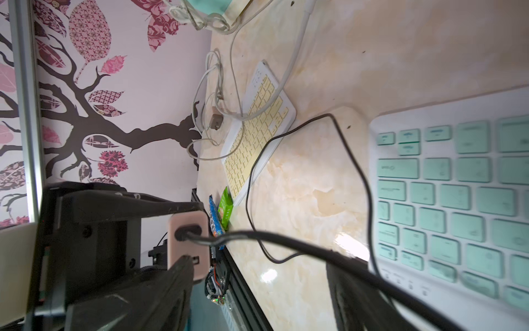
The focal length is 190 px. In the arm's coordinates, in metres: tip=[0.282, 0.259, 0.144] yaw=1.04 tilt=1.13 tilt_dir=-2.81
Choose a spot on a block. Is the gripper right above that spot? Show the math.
Block: at (188, 247)
Where the gripper would land: (382, 236)
Gap right in the image ≈ -0.047 m
Gap up in the image ≈ 0.001 m
Image right, in the arm's axes = (cos(yaw), sin(yaw)) = (cos(1.04), sin(1.04)) = (0.506, 0.862)
Image up, in the arm's axes = (-sin(yaw), cos(yaw)) = (-0.862, 0.506)
Move = gap right · image right + gap up · image up = -0.047 · (0.506, 0.862) + 0.001 · (-0.862, 0.506) = (-0.025, -0.040) m
Goal = tip + move = (0.282, 0.259) + (-0.025, -0.040) = (0.257, 0.219) m
Distance to move = √((-0.025)² + (-0.040)²) = 0.047 m
Lined up (within 0.02 m)? 0.047 ≥ 0.02, so no
